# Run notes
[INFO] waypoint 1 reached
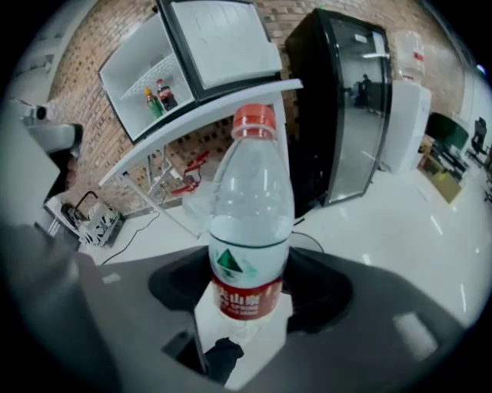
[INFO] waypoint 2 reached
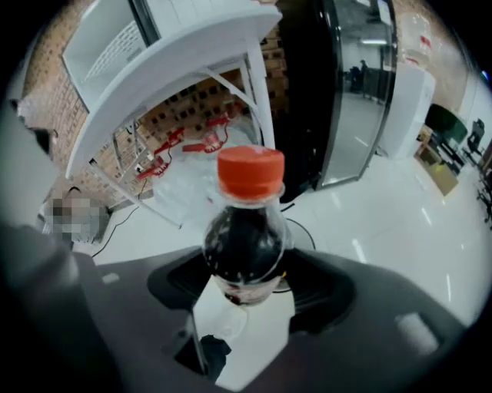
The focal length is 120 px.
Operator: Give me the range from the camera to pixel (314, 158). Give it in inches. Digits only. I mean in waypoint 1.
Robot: 21
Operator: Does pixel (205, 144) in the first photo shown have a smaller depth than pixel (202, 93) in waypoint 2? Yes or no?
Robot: No.
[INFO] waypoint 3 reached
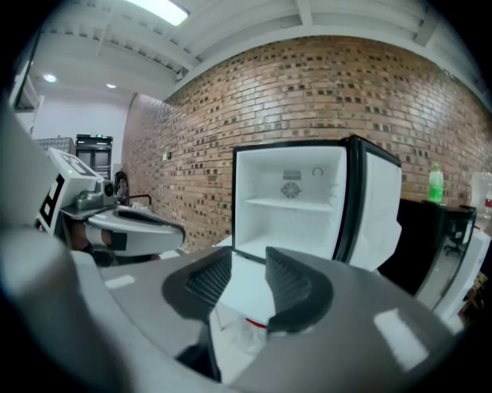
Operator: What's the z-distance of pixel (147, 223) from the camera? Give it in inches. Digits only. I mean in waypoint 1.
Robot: 51
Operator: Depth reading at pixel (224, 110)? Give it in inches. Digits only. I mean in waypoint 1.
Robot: 10
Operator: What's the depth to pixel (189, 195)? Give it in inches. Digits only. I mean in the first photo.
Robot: 20
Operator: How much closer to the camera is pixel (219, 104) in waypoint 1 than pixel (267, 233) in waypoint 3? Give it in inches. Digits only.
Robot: 17
